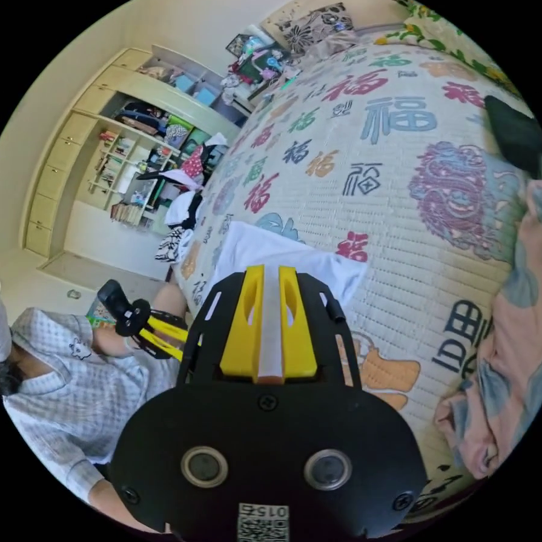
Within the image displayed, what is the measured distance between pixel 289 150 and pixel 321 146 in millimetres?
114

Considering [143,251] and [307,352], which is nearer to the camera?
[307,352]

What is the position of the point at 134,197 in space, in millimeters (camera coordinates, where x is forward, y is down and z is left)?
(2019, -1144, 2136)

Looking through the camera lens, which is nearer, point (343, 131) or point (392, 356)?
point (392, 356)

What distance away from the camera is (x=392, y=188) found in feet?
0.605

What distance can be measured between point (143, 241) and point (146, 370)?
295.5 centimetres

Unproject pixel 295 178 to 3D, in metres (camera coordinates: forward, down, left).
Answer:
(0.338, -0.201, -0.052)

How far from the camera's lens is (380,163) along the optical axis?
20.3 centimetres

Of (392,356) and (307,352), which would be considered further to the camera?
(392,356)

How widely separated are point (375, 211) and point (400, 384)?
0.212m

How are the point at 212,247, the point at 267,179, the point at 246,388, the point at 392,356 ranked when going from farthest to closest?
the point at 212,247 → the point at 267,179 → the point at 392,356 → the point at 246,388

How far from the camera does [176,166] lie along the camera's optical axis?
1.904 metres

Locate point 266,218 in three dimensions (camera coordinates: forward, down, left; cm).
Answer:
(36.8, -11.7, 1.0)

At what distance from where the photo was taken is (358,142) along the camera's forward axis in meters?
0.239

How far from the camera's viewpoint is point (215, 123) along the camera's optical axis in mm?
1955

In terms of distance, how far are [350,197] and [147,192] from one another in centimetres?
289.4

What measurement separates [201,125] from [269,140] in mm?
2361

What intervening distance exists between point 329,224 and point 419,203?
0.438 ft

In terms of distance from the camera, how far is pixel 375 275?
181 mm

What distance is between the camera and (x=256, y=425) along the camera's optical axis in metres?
0.038

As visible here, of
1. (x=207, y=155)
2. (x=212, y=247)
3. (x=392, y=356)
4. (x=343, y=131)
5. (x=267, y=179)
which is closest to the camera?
(x=392, y=356)

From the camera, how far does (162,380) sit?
1.343ft

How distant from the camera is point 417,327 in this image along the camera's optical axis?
5.18 inches
